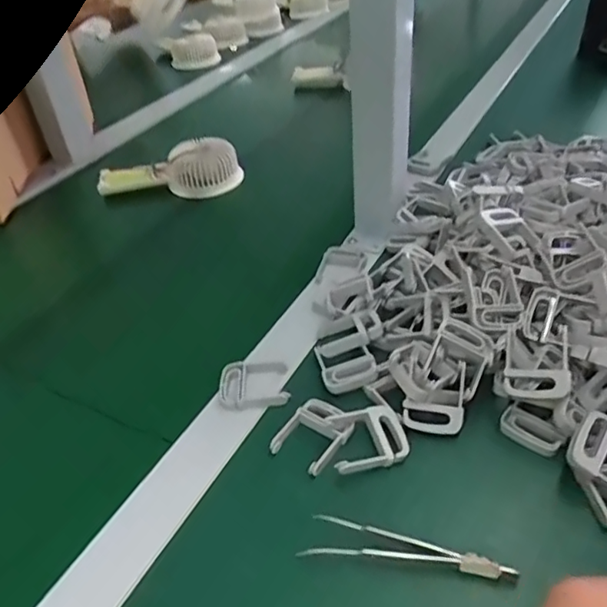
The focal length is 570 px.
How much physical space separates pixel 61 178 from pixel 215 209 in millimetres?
235

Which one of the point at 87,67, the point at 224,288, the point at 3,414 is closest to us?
the point at 224,288

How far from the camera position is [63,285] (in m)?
0.75

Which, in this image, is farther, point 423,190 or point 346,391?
point 423,190

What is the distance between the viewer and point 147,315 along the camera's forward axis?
73.4 centimetres

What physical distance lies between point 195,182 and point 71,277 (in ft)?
0.71

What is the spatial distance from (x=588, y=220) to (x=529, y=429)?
203 millimetres

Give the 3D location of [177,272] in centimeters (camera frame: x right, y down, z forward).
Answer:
(-15.6, -3.8, 70.1)

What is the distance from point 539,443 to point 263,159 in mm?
890

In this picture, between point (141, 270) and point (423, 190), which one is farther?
point (141, 270)

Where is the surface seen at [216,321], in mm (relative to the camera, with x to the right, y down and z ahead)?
(-108, 22, 702)

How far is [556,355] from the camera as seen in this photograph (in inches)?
14.78

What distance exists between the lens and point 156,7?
101.9cm

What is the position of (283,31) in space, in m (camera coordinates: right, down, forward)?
(-0.044, -0.612, 1.279)

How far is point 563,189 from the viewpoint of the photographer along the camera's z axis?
0.49 meters

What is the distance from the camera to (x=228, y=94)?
3.467 ft

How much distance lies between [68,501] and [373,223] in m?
0.54

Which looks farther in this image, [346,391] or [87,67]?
[87,67]

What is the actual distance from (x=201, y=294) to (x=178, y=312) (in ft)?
0.14

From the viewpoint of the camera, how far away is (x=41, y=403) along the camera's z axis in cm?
76.0

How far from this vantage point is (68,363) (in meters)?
0.76

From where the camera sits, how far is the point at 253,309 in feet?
2.22

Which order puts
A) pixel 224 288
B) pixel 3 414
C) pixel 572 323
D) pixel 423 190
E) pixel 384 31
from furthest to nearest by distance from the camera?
pixel 3 414 > pixel 224 288 > pixel 423 190 > pixel 384 31 > pixel 572 323
